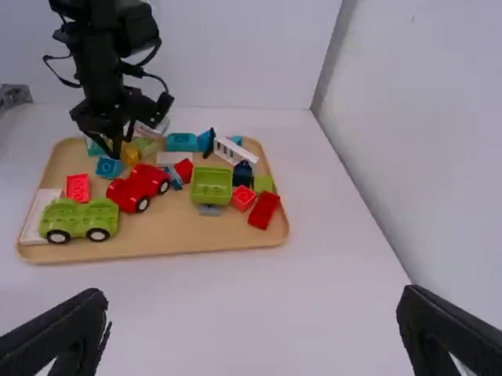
Q: Suppose the frame gets spun around a half turn. Would the block at 243,196 then be to the right or left of the black wheel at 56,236?
A: left
Q: If a robot told to pick up whichever of the block at 243,196 or the black wheel is on the right grabbed the wrong one, which did it grab?
A: the black wheel
